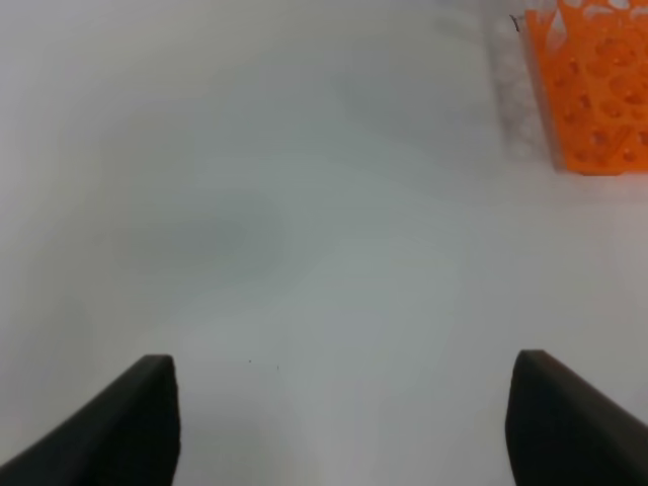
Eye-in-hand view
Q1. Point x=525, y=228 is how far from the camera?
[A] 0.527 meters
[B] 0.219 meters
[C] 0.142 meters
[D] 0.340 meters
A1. [D]

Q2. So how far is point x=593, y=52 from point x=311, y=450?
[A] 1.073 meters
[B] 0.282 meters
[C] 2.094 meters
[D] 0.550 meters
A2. [B]

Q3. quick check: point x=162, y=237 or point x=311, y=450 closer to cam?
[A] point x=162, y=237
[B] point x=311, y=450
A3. [B]

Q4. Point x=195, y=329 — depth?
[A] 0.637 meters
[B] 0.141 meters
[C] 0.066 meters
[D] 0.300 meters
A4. [D]

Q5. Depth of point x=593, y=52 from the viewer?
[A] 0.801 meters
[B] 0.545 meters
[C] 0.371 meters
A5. [C]

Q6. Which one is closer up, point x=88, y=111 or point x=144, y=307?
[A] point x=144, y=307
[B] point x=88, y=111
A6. [A]

